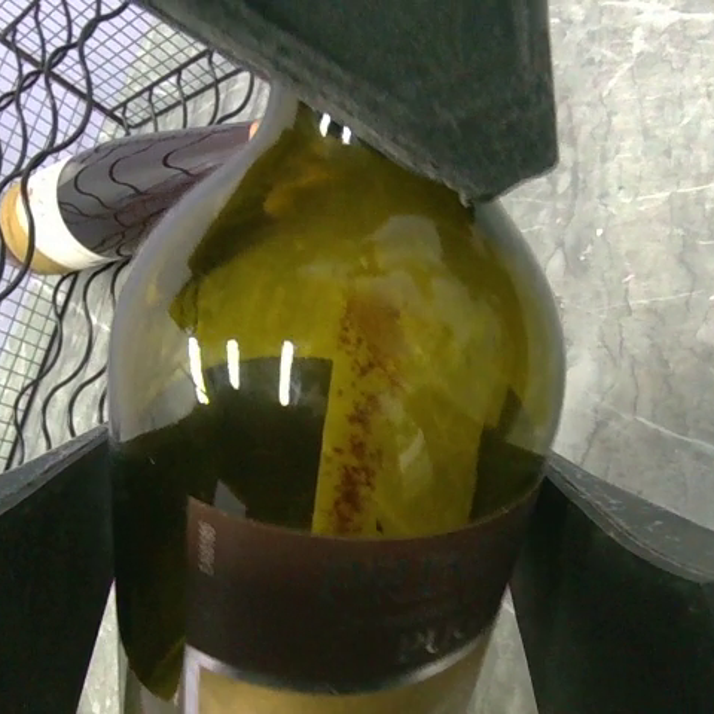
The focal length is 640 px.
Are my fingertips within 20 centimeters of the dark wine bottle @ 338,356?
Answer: Yes
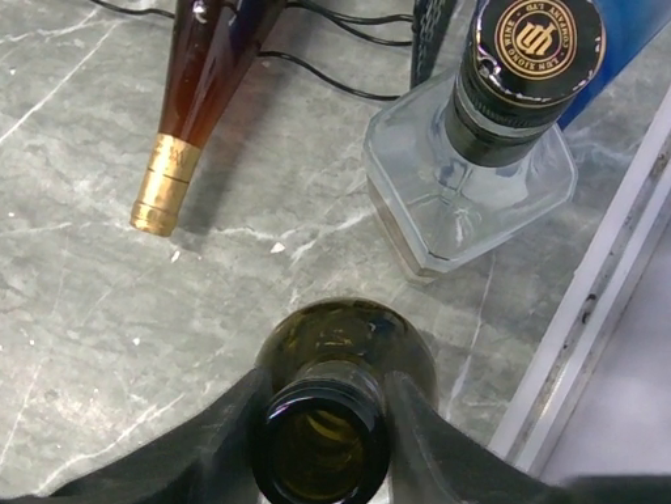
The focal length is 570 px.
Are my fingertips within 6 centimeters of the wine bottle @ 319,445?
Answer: Yes
